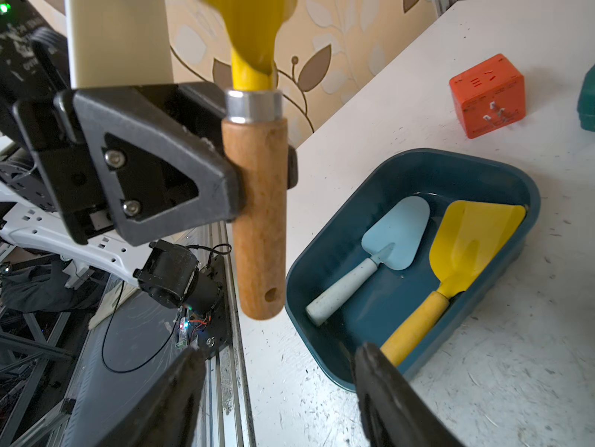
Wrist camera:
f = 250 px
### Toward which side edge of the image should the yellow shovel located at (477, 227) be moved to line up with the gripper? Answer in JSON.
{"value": "left"}

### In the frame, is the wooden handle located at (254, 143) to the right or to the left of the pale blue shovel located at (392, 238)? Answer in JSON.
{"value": "left"}

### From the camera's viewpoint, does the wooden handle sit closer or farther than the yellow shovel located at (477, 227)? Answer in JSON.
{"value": "closer"}

